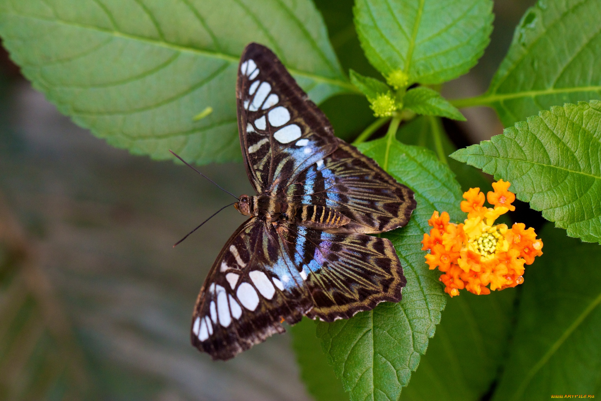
the butterfly at (298, 221) depth value: 0.18 m
